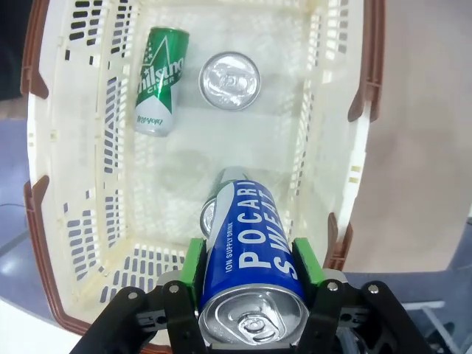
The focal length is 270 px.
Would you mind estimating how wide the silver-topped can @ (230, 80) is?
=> 52 mm
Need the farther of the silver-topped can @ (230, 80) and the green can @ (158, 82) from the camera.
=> The green can
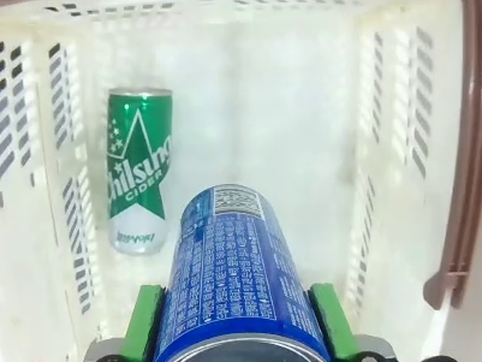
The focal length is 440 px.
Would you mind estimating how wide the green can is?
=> 46 mm
